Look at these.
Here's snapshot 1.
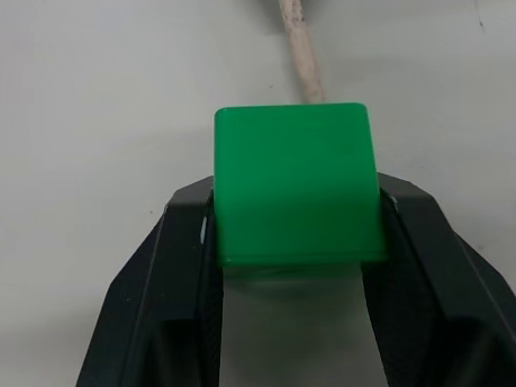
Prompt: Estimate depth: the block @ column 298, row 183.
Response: 7.5 centimetres.

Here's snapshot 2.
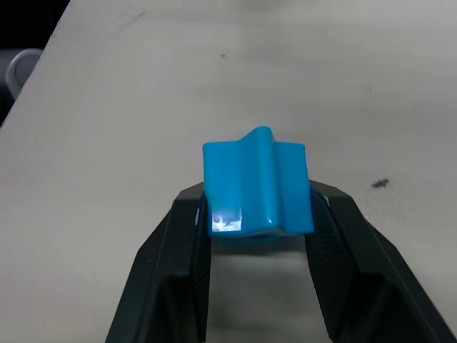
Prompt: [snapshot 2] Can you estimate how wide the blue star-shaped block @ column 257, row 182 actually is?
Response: 3.1 centimetres.

